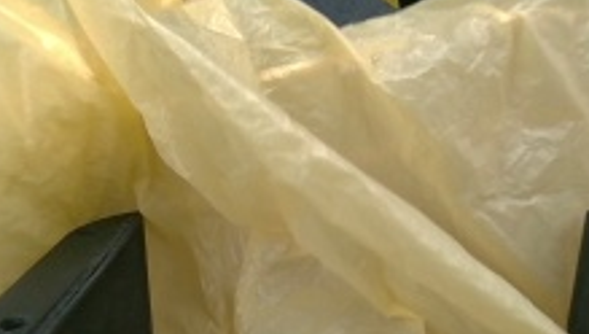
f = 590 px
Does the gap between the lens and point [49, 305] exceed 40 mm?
yes
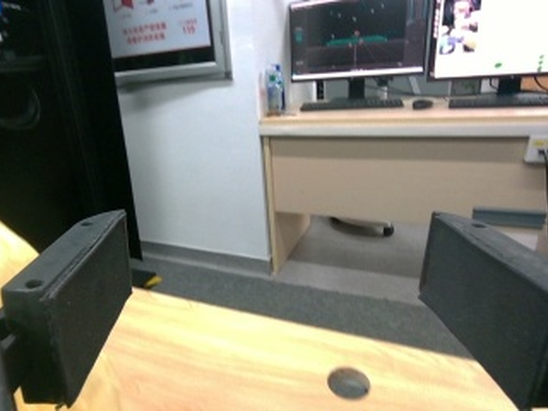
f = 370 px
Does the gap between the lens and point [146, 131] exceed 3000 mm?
no
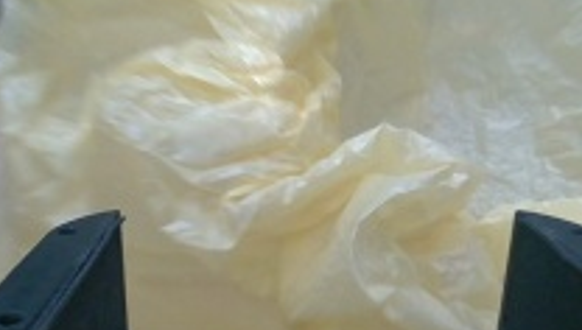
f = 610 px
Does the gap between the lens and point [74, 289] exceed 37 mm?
yes
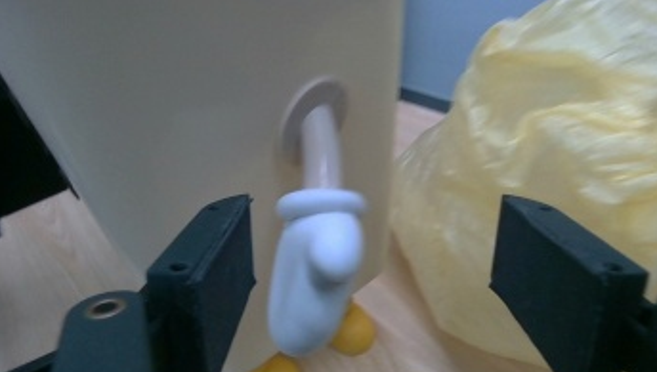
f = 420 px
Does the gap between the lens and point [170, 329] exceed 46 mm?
yes
